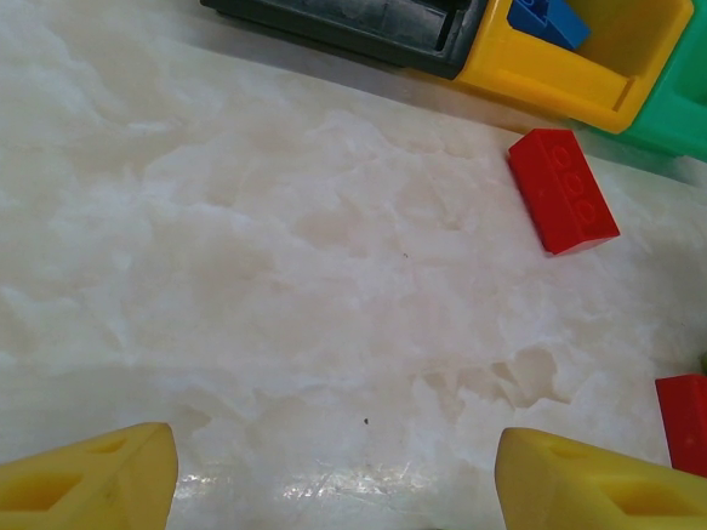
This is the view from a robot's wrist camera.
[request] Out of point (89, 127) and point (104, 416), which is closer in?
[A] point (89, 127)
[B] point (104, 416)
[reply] [B] point (104, 416)
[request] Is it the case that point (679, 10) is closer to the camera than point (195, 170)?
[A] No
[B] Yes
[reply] [A] No
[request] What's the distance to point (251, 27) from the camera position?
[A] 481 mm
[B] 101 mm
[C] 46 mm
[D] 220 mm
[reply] [D] 220 mm
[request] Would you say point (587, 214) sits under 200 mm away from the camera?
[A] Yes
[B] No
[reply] [B] No
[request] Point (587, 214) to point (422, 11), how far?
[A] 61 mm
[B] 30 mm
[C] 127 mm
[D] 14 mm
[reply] [C] 127 mm
